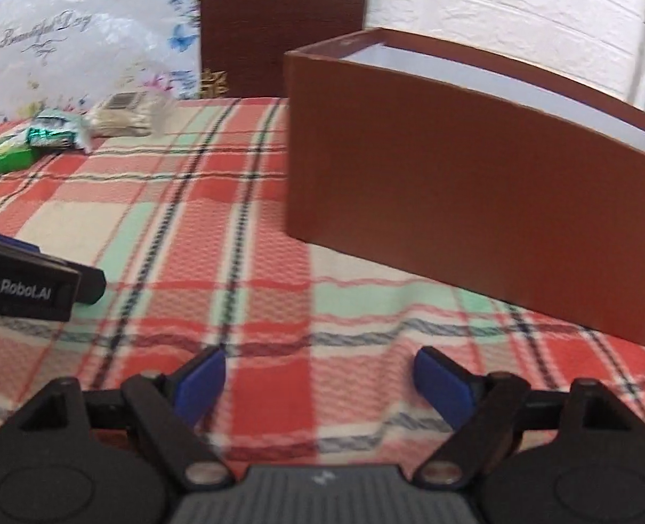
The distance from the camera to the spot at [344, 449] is 12.0 cm.
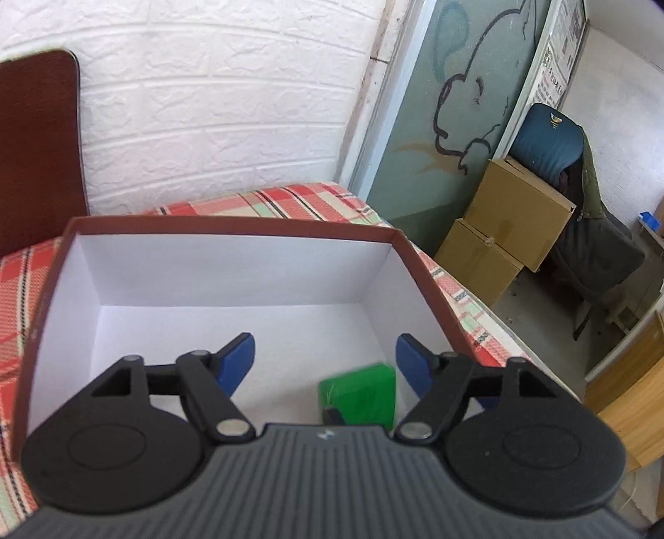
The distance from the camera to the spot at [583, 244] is 99.1 cm.
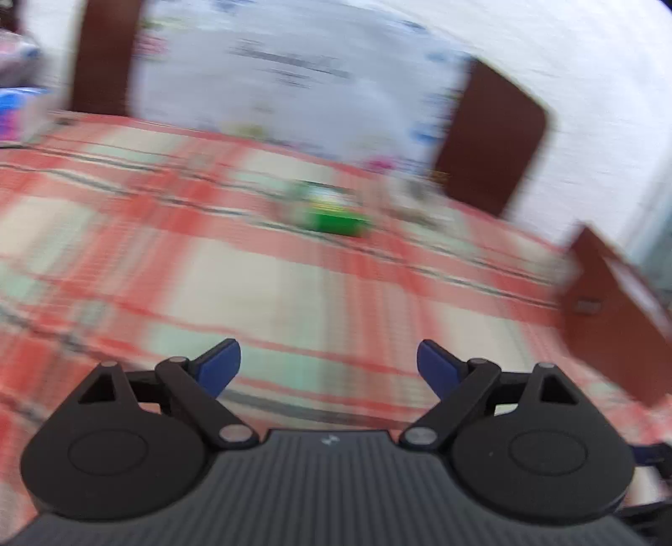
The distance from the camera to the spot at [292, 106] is 39.2 cm.
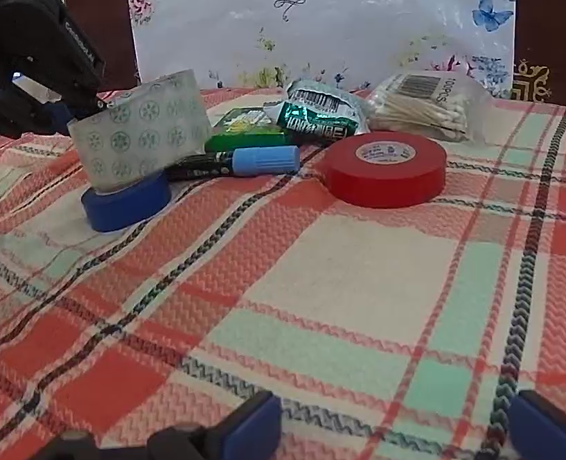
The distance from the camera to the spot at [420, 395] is 15.2 cm.
